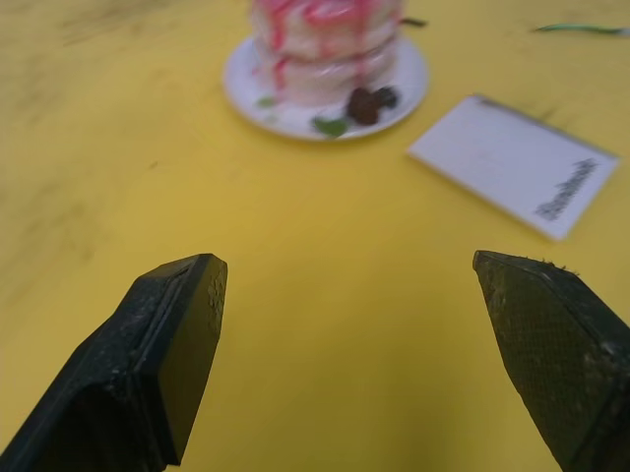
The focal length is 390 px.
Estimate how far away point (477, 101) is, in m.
0.225
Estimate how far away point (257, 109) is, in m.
0.209
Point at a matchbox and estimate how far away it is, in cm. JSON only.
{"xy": [512, 162], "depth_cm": 19.5}
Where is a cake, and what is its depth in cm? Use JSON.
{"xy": [325, 39], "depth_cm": 18.1}
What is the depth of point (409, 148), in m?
0.208
